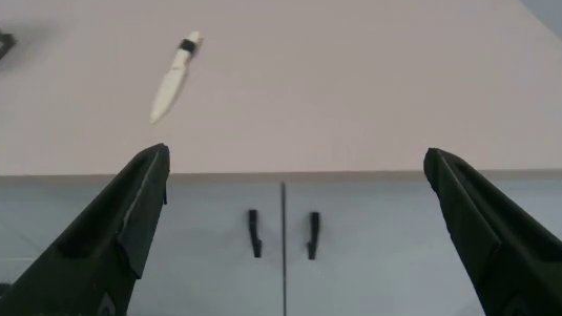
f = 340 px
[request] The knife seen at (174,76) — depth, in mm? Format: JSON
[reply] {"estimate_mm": 470}
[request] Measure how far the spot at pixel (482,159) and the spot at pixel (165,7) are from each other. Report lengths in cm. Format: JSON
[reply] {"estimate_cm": 57.8}
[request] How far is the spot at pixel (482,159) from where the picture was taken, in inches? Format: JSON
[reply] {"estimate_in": 15.4}
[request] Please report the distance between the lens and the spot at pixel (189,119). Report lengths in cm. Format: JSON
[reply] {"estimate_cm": 42.7}
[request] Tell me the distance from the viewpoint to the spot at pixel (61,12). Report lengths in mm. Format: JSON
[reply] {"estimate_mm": 630}
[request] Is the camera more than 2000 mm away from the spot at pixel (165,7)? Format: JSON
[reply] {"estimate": false}
